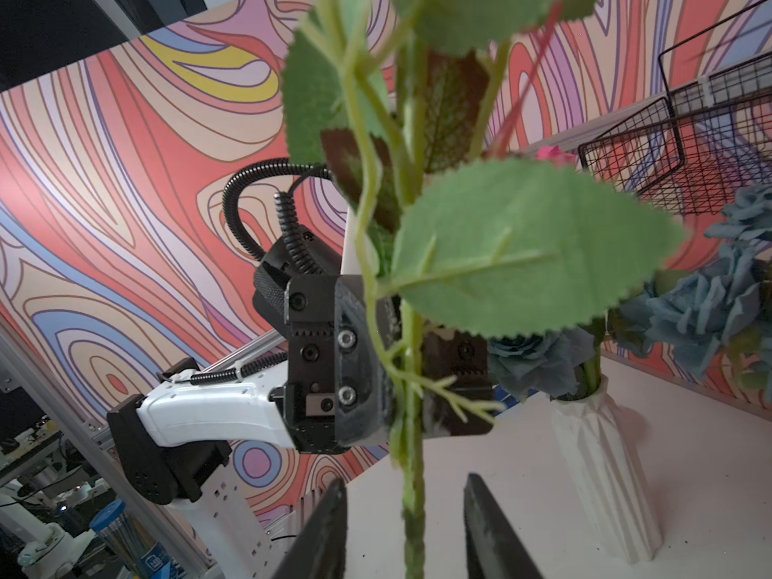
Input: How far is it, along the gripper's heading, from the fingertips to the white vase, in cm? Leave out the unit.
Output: 20.9
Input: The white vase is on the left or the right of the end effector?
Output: right
